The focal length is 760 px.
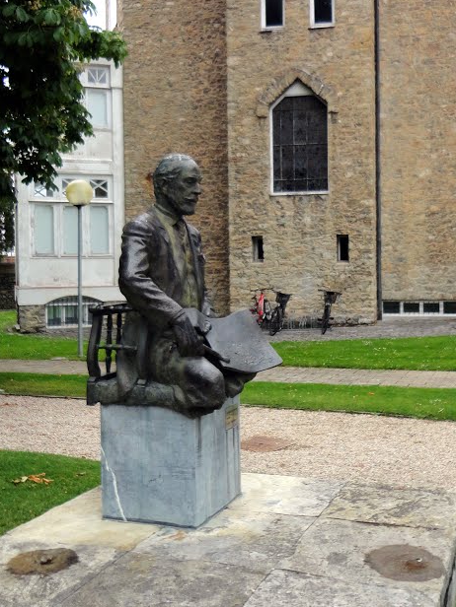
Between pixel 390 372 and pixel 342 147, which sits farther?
pixel 342 147

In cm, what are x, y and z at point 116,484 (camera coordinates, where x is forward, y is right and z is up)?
(449, -64, -105)

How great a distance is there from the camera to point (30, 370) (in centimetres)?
1431

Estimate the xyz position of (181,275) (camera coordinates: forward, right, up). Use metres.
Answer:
(4.54, -0.28, 0.17)

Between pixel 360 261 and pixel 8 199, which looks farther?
pixel 360 261

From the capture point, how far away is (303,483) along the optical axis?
17.0 ft

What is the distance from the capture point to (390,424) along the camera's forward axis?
8.80 metres

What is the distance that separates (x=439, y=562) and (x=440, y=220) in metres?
17.8

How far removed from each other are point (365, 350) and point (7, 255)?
2685 centimetres

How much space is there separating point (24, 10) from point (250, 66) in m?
12.9

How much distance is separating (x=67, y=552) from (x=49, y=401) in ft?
23.6

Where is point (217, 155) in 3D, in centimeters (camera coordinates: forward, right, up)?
(2258, -30, 443)

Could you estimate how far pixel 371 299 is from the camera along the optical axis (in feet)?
67.5

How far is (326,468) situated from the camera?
6927 millimetres

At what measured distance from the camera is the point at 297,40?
68.0 ft

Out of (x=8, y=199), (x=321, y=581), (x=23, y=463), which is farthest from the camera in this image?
(x=8, y=199)

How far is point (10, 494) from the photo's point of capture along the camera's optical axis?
20.0 feet

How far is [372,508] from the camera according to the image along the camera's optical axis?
458cm

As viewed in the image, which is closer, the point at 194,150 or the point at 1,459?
the point at 1,459

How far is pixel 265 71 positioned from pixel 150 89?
388 cm

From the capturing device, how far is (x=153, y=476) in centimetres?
439

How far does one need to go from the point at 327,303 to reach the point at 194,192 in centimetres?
1514

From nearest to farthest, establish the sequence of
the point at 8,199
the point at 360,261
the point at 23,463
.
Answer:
the point at 23,463, the point at 8,199, the point at 360,261
